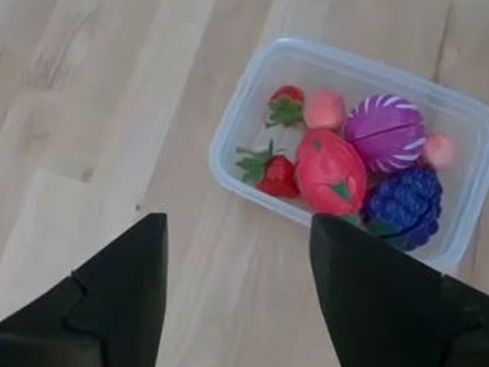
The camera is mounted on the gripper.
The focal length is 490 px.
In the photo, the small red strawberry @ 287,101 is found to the right of the gripper.
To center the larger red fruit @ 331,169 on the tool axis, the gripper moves 76 mm right and 64 mm down.
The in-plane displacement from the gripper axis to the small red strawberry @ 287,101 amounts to 57 mm right and 36 mm down.
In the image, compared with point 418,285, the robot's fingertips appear higher.
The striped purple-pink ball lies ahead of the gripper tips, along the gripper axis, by 217 mm.
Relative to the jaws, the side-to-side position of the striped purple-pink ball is 113 mm right.
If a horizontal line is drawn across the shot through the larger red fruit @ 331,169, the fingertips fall below it.
